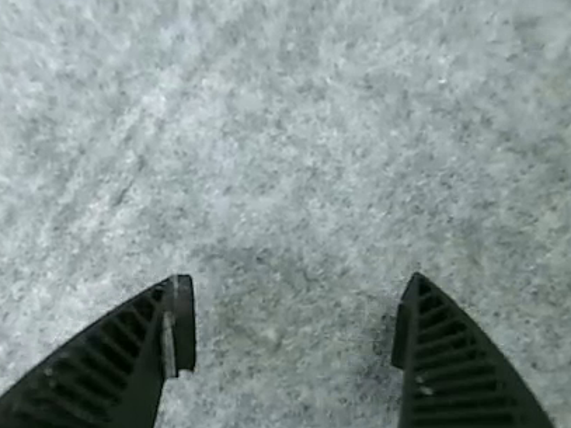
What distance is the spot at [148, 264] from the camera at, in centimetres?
13.7 cm
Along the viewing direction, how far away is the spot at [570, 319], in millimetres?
153 mm
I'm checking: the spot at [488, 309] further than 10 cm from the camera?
yep
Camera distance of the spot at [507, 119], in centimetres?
14.1 cm
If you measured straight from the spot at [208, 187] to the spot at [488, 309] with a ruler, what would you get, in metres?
0.068 m
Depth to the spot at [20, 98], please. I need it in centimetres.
12.7 cm
